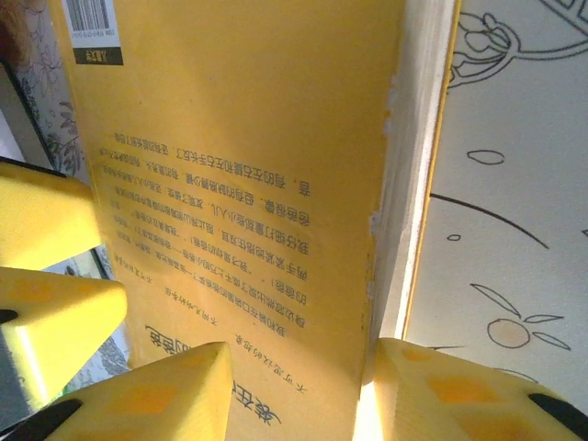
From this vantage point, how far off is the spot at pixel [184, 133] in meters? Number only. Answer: 0.102
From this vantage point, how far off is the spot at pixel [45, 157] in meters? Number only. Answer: 0.204
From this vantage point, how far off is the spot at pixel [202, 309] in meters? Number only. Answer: 0.127
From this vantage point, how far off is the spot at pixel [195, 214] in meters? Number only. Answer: 0.111
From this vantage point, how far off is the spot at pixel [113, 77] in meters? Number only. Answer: 0.116
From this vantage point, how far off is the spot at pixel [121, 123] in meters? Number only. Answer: 0.122
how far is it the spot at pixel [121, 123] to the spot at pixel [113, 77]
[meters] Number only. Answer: 0.015
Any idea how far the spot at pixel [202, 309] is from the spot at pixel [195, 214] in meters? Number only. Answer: 0.037
